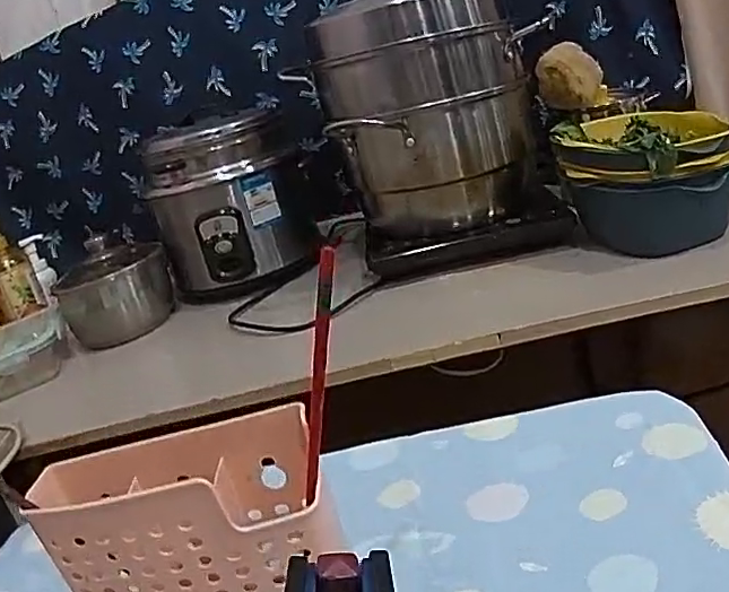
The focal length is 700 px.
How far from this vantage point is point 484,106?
0.853m

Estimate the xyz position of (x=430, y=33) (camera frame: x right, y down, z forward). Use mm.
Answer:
(80, -322, 811)

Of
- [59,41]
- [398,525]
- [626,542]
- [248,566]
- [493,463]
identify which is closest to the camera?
[248,566]

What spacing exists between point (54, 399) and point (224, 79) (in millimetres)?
636

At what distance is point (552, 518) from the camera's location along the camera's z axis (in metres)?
0.467

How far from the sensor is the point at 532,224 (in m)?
0.893

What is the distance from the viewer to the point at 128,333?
1.001 m

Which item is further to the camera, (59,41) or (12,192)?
(12,192)

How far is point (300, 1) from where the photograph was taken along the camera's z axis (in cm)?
113.9

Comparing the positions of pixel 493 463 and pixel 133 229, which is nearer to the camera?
pixel 493 463

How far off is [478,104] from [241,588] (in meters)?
0.657

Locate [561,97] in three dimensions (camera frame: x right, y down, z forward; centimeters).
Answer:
(28.4, -29.5, 96.7)

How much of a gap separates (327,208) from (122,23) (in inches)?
20.31

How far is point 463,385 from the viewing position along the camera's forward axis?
0.812m

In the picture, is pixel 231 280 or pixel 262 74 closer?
pixel 231 280

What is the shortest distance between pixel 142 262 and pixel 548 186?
605 mm

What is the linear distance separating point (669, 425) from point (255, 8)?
3.164 feet

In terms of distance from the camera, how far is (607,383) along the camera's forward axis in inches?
34.08

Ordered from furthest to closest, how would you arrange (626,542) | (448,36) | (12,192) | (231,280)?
(12,192)
(231,280)
(448,36)
(626,542)

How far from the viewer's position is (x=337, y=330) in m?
0.823

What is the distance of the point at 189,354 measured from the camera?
34.62 inches

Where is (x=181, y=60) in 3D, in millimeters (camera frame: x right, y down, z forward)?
(-319, -429, 1176)

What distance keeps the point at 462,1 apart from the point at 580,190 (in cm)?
27.5
